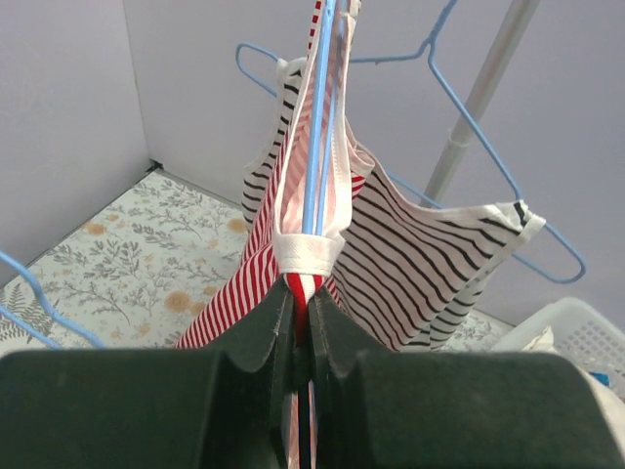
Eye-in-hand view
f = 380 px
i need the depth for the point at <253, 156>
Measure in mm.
736 millimeters.
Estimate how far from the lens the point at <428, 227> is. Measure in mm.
352 millimeters.
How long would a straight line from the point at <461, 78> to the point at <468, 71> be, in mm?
11 millimeters.
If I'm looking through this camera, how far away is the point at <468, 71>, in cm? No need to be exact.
50 centimeters.
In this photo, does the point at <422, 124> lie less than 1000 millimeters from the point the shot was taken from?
Yes.
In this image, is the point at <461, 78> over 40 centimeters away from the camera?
Yes.
